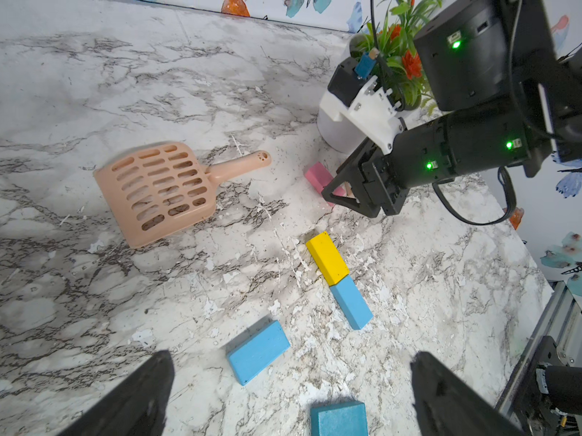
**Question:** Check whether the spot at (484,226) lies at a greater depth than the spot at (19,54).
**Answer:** Yes

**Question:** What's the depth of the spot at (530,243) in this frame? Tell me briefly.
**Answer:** 25.4 inches, roughly.

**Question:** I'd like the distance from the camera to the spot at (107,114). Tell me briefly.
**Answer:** Maybe 10.8 inches.

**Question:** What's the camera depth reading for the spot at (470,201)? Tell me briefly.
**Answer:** Roughly 21.8 inches from the viewpoint.

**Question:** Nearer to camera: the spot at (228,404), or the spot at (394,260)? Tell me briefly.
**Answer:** Going with the spot at (228,404).

